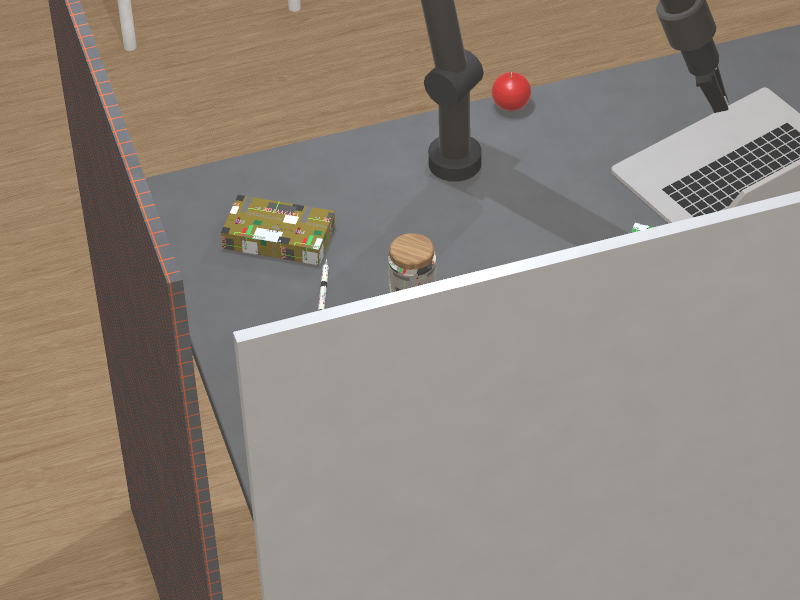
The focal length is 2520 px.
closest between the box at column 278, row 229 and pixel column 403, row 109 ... the box at column 278, row 229
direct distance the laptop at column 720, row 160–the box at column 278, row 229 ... 0.72 m
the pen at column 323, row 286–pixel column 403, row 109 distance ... 1.57 m
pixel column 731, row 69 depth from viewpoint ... 4.22 m
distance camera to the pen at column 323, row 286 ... 3.88 m
